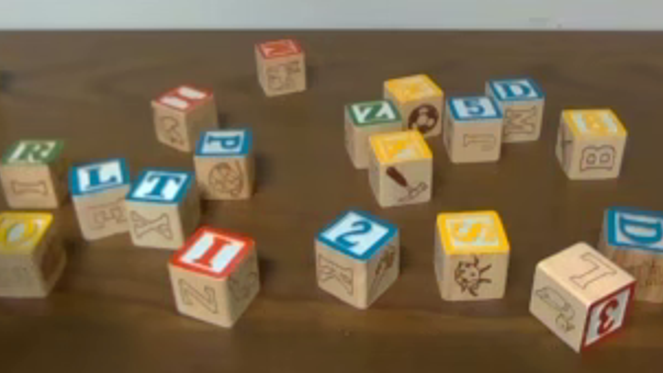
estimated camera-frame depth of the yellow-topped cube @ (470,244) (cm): 32.1
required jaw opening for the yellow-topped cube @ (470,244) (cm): 3.2
